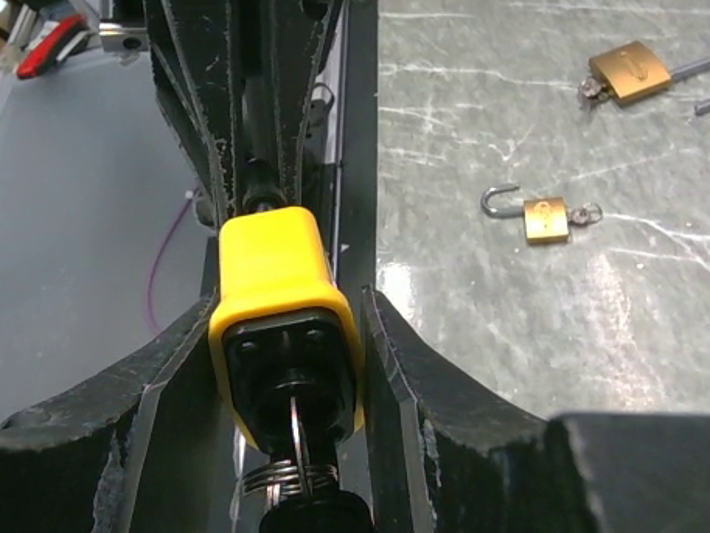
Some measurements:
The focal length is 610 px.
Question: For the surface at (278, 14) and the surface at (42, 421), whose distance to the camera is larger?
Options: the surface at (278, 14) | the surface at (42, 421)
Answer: the surface at (278, 14)

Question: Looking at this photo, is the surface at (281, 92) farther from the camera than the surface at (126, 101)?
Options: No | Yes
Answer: No

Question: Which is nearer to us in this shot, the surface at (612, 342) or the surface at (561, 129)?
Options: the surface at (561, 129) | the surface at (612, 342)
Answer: the surface at (612, 342)

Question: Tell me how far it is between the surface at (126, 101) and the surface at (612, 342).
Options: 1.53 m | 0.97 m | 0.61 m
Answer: 0.61 m

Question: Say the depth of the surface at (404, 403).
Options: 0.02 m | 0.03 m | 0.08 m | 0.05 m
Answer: 0.08 m

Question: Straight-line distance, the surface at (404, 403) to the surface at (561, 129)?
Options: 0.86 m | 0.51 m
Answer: 0.51 m

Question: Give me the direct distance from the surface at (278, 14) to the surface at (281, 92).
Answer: 0.02 m.

